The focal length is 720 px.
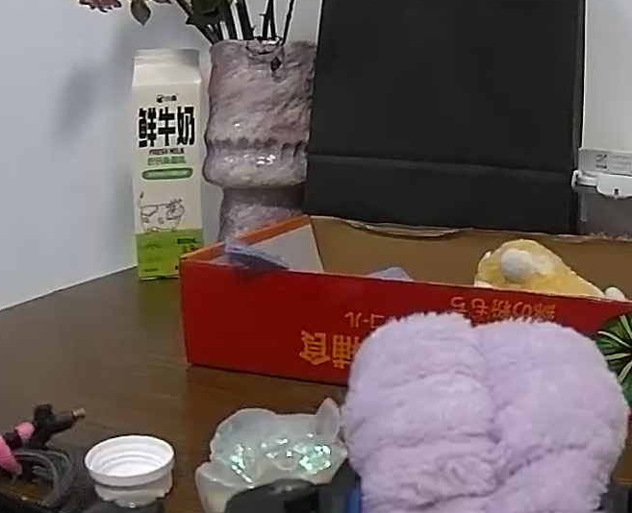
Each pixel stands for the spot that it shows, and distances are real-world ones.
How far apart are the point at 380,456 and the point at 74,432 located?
31.6 cm

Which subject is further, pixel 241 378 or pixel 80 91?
pixel 80 91

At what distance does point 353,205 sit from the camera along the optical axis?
68.8cm

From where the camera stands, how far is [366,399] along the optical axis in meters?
0.123

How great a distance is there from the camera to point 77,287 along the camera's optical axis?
70.1 centimetres

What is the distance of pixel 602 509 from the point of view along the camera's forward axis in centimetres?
9.6

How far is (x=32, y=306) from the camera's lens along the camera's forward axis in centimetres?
63.5

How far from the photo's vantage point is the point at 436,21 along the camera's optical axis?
0.631m

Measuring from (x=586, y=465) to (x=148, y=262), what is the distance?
2.215 ft

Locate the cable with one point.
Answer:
(9, 453)

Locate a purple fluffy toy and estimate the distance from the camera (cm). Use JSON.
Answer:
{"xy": [480, 458], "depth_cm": 10.4}

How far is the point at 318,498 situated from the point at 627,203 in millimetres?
562

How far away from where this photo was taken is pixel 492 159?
24.52 inches

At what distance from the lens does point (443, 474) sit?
10.3cm

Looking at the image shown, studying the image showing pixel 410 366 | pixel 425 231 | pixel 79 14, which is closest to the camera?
pixel 410 366

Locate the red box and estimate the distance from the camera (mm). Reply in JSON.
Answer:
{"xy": [254, 319], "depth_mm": 455}

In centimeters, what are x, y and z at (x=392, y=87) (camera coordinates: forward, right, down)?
(65.9, 6.9, -15.9)

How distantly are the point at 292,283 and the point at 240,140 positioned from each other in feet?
1.030

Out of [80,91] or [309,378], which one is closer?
[309,378]

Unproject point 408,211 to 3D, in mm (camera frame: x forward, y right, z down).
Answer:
(665, 86, -42)
